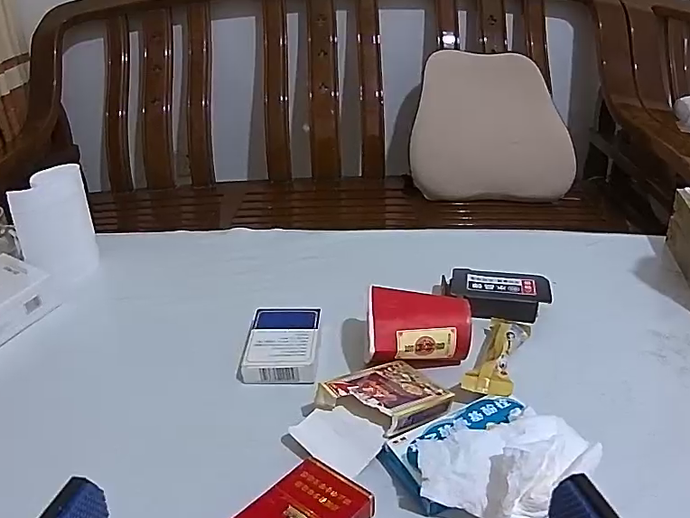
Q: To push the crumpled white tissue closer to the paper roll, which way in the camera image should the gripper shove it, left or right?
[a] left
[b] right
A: a
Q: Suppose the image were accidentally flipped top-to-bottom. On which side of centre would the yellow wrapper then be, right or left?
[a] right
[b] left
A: a
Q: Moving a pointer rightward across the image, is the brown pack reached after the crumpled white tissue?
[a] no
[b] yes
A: a
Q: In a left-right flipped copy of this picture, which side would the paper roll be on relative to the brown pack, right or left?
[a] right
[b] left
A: a
